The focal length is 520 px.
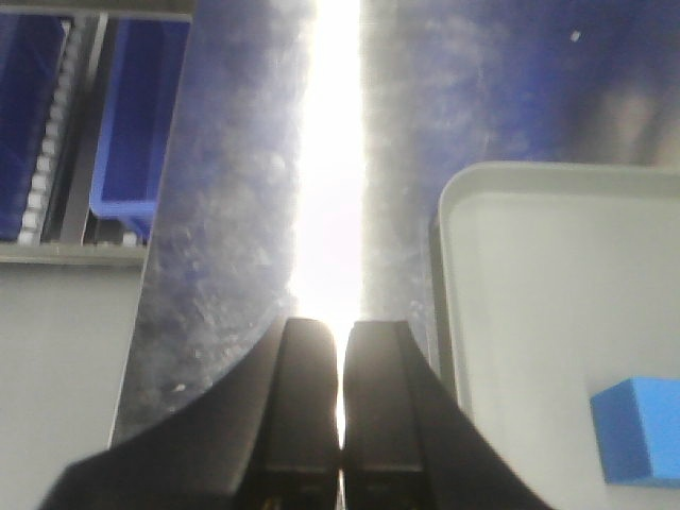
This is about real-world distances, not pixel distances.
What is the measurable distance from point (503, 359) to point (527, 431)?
3.2 centimetres

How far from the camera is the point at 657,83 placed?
0.340 metres

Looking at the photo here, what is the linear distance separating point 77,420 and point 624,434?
104.8 cm

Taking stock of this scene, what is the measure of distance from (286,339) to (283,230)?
0.170 meters

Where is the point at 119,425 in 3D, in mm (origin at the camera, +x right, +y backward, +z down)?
(-91, -229, 84)

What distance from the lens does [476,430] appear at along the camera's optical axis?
0.265 ft

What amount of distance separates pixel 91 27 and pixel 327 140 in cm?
95.6

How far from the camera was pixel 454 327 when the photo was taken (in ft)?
0.812

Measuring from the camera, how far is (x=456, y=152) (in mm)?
304

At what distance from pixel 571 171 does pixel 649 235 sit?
0.174ft

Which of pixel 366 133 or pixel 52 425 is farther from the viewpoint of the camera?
pixel 52 425

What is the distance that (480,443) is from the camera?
0.254 ft

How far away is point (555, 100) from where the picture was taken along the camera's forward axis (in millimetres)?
328

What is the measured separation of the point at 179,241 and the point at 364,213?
3.87 inches

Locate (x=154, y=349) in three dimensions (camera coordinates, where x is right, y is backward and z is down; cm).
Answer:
(-8.0, -24.1, 5.3)

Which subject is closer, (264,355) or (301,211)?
(264,355)

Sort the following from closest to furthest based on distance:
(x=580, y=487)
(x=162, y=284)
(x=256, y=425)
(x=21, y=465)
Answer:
1. (x=256, y=425)
2. (x=580, y=487)
3. (x=162, y=284)
4. (x=21, y=465)

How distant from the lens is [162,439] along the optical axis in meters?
0.071

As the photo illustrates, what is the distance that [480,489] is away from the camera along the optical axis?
0.065 meters

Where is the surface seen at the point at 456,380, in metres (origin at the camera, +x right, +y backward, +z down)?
(0.056, -0.231, 0.065)

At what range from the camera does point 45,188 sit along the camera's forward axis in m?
0.923

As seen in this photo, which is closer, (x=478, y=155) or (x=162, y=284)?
(x=162, y=284)

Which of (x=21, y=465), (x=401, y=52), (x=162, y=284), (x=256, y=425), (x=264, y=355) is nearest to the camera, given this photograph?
(x=256, y=425)
